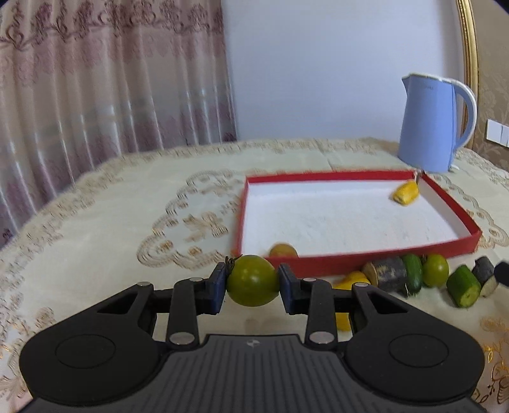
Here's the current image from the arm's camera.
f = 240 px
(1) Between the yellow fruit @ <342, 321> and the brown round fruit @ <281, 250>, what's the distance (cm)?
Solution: 9.5
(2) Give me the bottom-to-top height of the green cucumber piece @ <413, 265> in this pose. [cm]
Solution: 3.0
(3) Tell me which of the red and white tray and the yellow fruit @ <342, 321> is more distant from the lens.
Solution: red and white tray
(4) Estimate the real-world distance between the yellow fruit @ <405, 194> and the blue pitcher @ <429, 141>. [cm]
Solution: 23.7
